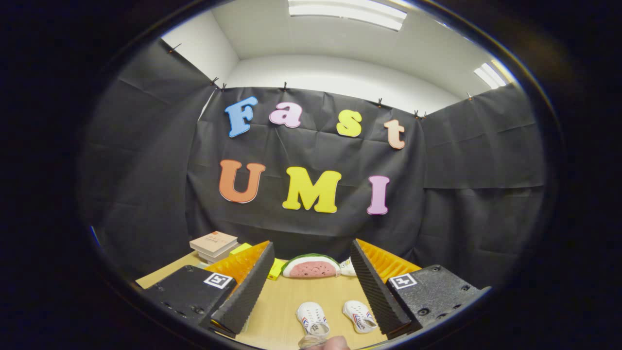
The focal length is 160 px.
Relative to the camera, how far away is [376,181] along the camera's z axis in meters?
1.052

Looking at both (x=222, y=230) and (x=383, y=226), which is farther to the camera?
(x=383, y=226)

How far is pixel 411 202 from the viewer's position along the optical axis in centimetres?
102.9

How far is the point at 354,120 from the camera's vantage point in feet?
3.604

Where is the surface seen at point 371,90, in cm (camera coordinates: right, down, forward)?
(54.1, -96.9, 120.5)

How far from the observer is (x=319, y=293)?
515mm

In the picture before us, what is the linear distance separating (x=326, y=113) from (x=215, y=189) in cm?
100.9

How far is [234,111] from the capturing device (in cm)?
100.5

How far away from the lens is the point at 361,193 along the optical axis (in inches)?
40.81

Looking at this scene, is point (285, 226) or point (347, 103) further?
point (347, 103)

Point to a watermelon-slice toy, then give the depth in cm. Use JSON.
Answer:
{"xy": [311, 266], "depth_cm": 64.9}

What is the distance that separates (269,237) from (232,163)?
2.055 feet

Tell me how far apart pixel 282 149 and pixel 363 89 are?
1.023 m

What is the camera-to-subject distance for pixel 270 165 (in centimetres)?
101.1

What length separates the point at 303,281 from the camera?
0.613 metres

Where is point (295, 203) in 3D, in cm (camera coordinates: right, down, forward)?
(-13.1, 18.2, 98.9)

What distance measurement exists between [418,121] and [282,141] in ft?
4.144
